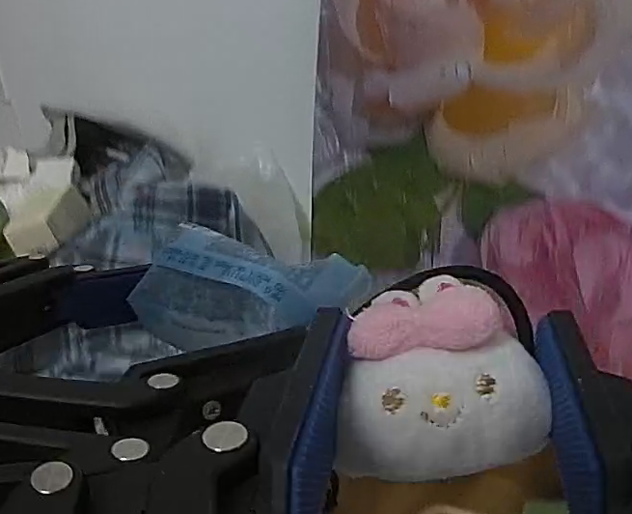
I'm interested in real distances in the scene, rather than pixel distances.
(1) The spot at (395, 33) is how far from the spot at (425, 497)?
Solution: 0.247 m
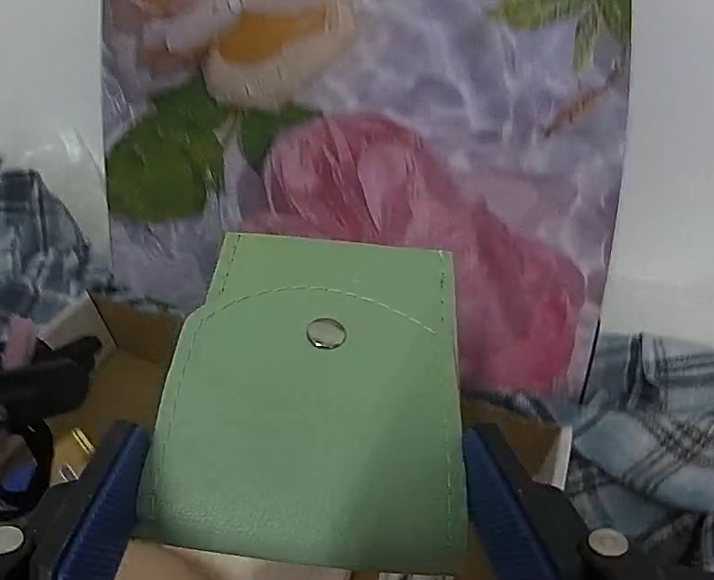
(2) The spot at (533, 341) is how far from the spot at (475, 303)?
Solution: 0.032 m
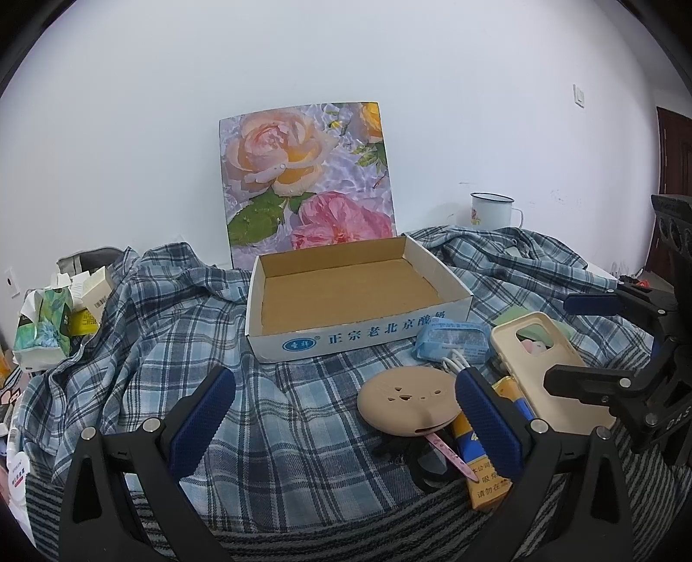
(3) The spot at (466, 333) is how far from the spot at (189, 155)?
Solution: 0.545 m
